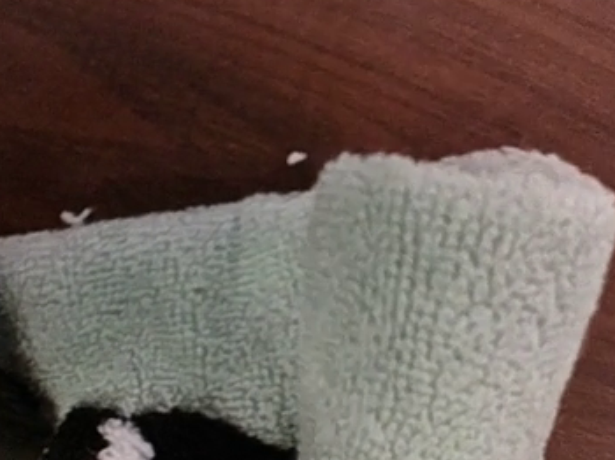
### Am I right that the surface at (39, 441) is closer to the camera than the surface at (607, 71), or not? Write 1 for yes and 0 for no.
1

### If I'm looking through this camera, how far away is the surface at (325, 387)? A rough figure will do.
7 centimetres

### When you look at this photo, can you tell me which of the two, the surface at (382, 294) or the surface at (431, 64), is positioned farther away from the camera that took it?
the surface at (431, 64)

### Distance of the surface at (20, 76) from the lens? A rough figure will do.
12 centimetres

